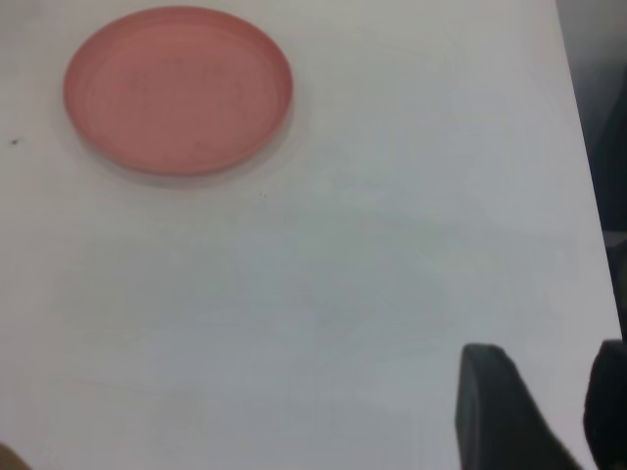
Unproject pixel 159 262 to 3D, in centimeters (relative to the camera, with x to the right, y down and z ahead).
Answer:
(-11.7, 1.8, 46.7)

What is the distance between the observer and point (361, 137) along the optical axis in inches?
21.66

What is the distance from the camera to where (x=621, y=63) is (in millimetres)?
932

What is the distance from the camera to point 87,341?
431 mm

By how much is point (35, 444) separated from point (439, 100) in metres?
0.449

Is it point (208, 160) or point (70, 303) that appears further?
point (208, 160)

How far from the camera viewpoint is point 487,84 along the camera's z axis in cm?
59.9

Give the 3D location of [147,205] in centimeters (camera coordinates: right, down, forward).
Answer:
(-13.3, -2.9, 49.3)

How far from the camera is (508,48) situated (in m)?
0.629

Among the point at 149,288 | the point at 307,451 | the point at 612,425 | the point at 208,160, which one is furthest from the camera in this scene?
the point at 208,160

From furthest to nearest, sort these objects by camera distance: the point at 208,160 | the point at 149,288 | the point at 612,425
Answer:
1. the point at 208,160
2. the point at 149,288
3. the point at 612,425

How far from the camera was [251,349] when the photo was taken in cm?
43.8

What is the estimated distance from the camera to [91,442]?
1.302 feet

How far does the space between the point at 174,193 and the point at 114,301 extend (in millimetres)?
106

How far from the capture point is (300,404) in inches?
16.55

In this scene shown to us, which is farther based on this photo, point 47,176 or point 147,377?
point 47,176

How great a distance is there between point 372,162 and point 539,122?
0.174 metres

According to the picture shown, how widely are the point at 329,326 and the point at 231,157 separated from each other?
0.175m

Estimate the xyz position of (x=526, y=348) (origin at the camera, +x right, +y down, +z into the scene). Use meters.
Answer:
(0.166, 0.082, 0.457)

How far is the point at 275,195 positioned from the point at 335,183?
0.054 m

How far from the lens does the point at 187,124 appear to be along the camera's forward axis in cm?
53.6

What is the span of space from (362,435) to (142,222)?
0.238 meters

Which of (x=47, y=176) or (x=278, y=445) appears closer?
(x=278, y=445)
